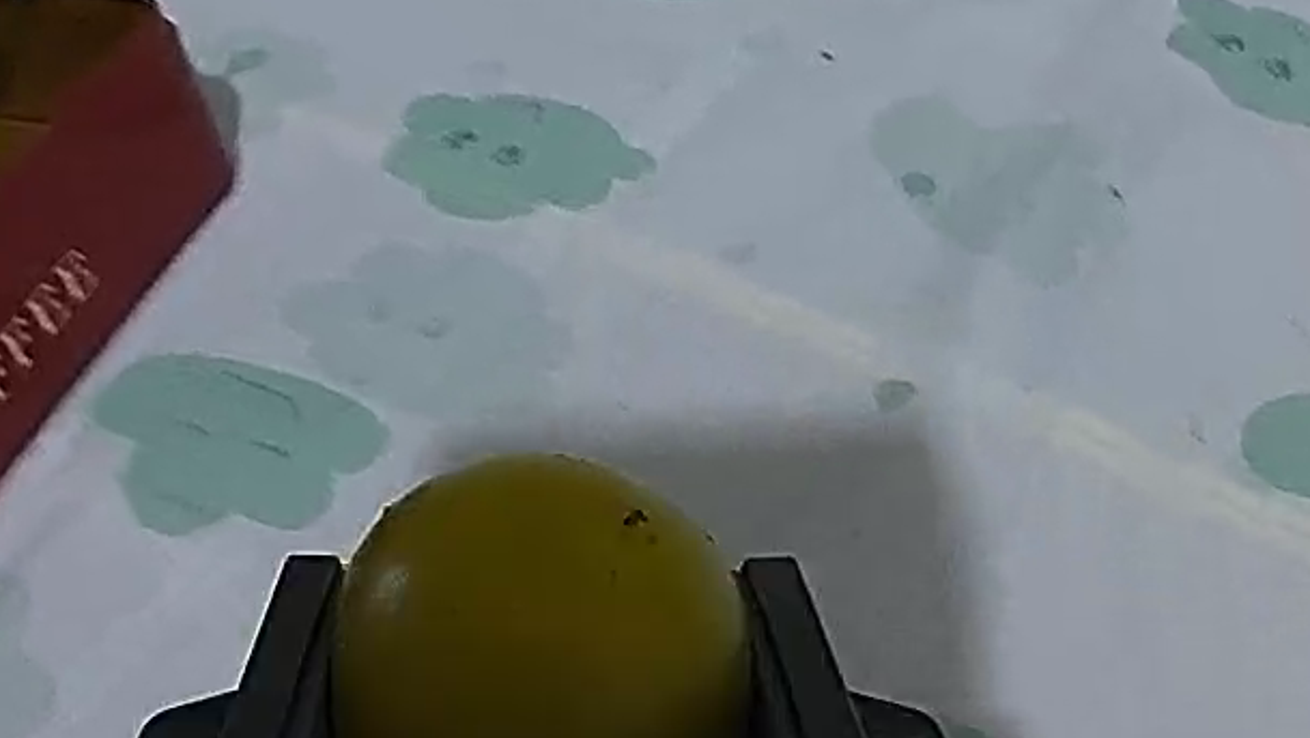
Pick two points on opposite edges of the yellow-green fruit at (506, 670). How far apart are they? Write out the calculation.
Actual size ≈ 3.2 cm
Edge pixels: (334, 670), (747, 670)
Apparent size = 747 - 334 = 413 px
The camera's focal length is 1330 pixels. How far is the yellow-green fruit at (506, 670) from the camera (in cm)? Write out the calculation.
Distance = focal length * actual size / apparent size = 1330 * 3.2 / 413 = 10.3 cm
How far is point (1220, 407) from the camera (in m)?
0.217
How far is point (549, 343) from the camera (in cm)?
26.4
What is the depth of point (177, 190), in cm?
30.4
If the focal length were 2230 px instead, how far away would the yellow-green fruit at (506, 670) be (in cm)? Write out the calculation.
Distance = focal length * actual size / apparent size = 2230 * 3.2 / 413 = 17.3 cm
